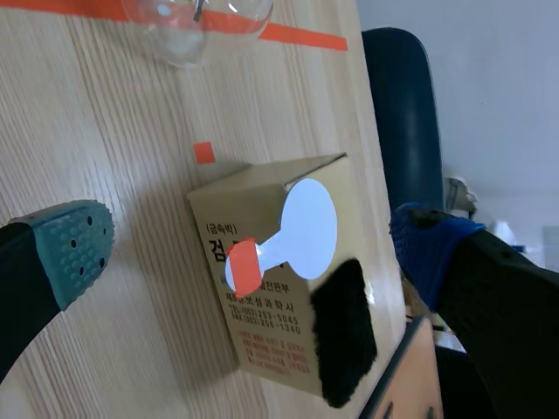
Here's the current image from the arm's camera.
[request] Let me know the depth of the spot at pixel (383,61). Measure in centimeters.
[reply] 59.1 centimeters
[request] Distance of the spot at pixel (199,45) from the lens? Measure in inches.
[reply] 11.7 inches
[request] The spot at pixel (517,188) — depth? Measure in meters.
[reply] 2.191 meters
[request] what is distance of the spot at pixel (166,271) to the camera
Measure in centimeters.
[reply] 26.6 centimeters
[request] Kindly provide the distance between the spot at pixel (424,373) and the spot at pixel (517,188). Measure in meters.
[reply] 1.937 meters
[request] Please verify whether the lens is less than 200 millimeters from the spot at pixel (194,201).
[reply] No
